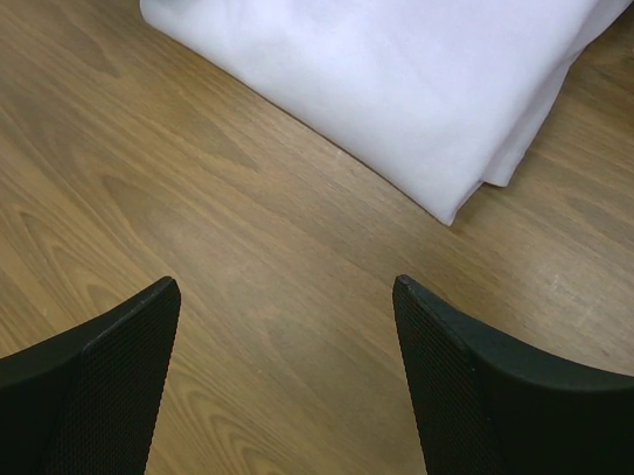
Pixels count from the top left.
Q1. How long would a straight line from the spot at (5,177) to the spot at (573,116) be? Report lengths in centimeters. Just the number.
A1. 39.1

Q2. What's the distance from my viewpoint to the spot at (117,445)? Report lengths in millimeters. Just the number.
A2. 101

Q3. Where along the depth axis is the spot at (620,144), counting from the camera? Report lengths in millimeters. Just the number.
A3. 211

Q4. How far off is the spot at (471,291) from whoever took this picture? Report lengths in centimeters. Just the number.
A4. 22.9

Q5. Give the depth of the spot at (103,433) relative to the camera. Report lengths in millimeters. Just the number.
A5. 94

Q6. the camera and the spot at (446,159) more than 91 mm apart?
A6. yes

